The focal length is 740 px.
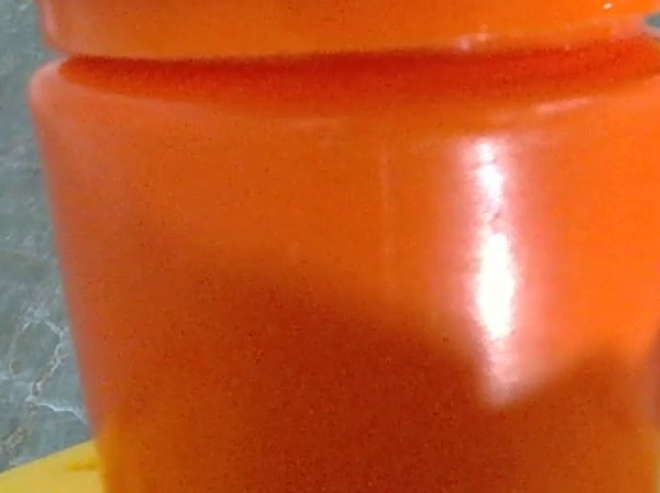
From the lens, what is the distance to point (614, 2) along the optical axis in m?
0.05

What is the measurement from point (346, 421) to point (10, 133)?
401 millimetres

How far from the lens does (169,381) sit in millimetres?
54

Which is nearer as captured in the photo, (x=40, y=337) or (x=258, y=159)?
(x=258, y=159)

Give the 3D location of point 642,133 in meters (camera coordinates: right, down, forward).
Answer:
(0.021, -0.008, 0.047)

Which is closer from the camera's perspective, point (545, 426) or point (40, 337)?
point (545, 426)

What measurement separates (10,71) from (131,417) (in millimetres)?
430

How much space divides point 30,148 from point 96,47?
376mm

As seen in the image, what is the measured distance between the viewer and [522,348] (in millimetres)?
49

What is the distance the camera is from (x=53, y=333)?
332mm

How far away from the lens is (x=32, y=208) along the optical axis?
0.37 metres

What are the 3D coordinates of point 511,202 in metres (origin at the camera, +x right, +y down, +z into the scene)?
(0.011, -0.003, 0.045)

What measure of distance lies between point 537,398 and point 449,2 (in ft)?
0.09

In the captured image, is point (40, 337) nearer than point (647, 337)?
No

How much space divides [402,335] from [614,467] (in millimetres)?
22

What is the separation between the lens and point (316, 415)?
0.165 ft

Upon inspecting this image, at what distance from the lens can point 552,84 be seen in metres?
0.04

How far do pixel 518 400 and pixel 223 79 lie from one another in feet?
0.10

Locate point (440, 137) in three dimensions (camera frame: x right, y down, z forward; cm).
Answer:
(0.7, -0.7, 4.3)

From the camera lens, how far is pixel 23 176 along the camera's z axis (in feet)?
1.27

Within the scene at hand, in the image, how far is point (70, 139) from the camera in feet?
0.17
